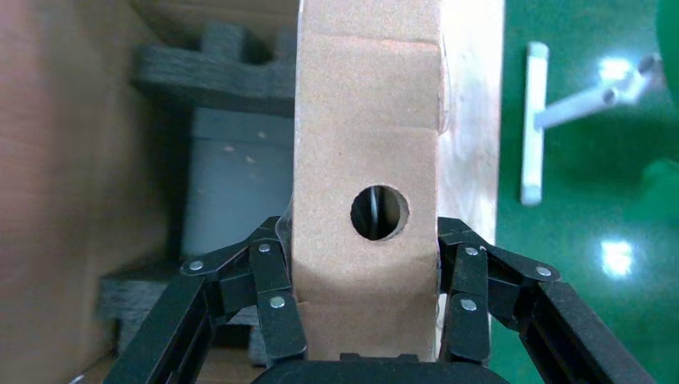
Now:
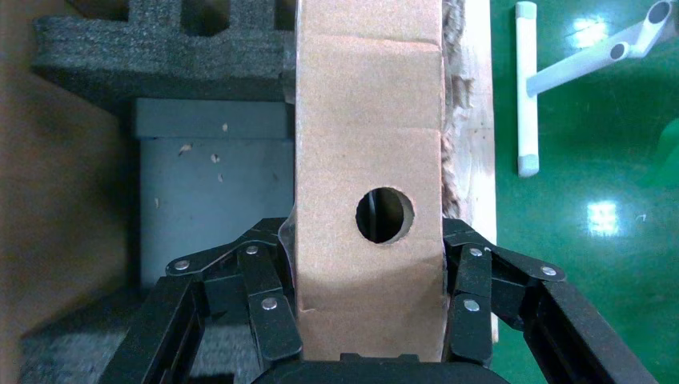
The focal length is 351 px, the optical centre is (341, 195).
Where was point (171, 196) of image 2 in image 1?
[214, 187]
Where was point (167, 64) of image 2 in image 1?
[227, 84]
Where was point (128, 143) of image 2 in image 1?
[185, 142]
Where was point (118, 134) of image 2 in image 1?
[178, 134]
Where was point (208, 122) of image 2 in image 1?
[250, 130]
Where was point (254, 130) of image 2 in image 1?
[286, 139]
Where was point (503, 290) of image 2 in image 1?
on the gripper
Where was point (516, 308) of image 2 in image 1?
on the gripper
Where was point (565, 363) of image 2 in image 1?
on the gripper
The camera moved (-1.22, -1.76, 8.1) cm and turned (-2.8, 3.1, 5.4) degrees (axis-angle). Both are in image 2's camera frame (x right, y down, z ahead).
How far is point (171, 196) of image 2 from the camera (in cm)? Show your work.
In image 1: (214, 187)
Lens distortion: small
Corrected for the turn = (214, 187) rotated by (2.8, -3.1, -5.4) degrees = (191, 183)
Parallax in x = 191 - 171 = 20 px
Pixels from centre = 191 - 341 = -150 px
Depth = (focal length · move right - pixels from centre · move ahead) / parallax = (351 · (-1.22) - (-150) · 8.1) / 20 = (-428.22 - (-1215)) / 20 = 786.78 / 20 = 39.3 cm
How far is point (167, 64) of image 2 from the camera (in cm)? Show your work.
In image 1: (227, 84)
Lens distortion: small
Corrected for the turn = (227, 84) rotated by (2.8, -3.1, -5.4) degrees = (192, 75)
Parallax in x = 192 - 167 = 25 px
Pixels from centre = 192 - 341 = -149 px
Depth = (focal length · move right - pixels from centre · move ahead) / parallax = (351 · (-1.22) - (-149) · 8.1) / 25 = (-428.22 - (-1206.9)) / 25 = 778.68 / 25 = 31.1 cm
